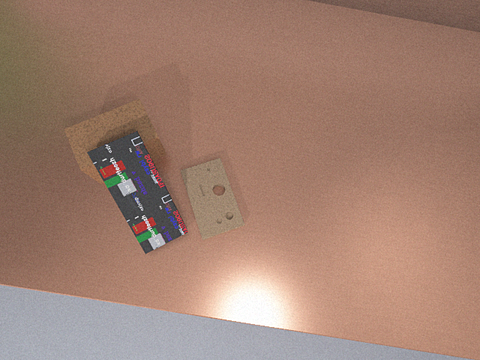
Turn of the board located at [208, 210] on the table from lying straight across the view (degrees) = 70 deg
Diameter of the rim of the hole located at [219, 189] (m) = 0.024 m
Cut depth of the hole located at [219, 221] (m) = 0.004 m
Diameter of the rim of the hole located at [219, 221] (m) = 0.010 m
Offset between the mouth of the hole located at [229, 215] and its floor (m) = 0.006 m
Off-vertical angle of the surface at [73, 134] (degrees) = 90 deg
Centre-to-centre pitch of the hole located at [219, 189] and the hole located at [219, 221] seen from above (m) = 0.060 m
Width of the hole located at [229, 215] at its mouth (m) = 0.015 m
